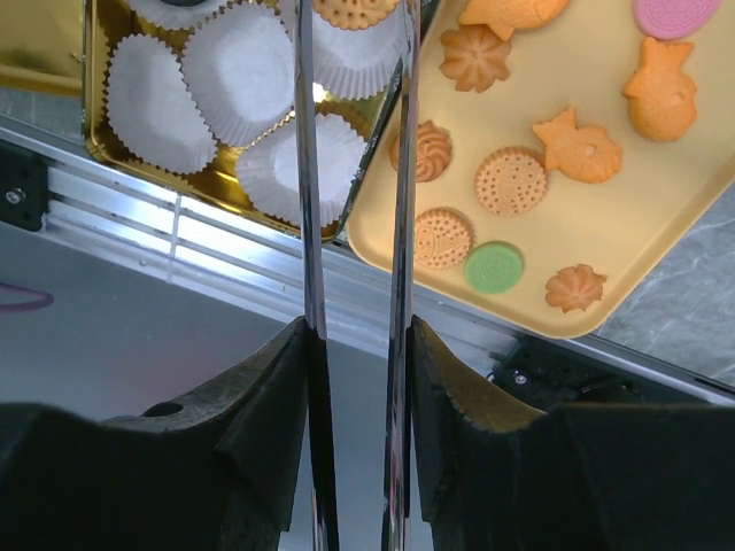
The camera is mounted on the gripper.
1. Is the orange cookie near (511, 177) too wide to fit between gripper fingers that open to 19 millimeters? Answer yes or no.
Yes
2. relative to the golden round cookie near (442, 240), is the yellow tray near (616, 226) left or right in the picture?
Right
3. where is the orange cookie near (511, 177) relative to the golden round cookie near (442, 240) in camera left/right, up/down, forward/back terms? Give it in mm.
42 millimeters right, 41 millimeters up, 30 millimeters back
